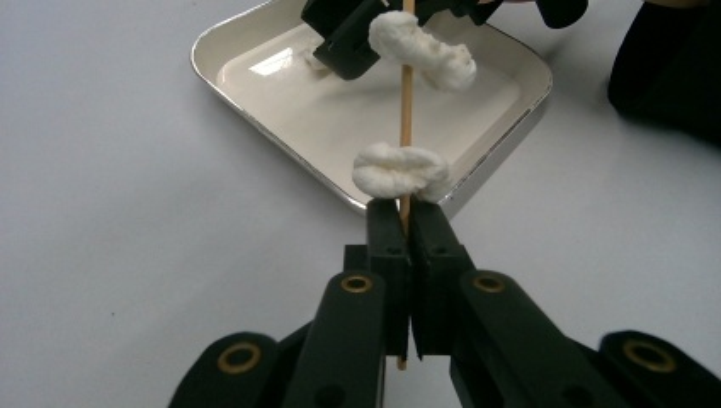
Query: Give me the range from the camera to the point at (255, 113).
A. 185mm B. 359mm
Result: A
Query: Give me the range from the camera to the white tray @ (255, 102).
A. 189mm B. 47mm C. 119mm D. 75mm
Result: A
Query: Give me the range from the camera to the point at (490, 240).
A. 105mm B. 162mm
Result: B
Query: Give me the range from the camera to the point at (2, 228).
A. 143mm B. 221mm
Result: A
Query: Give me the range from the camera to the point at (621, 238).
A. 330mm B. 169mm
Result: B
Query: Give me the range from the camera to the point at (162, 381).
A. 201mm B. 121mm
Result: B
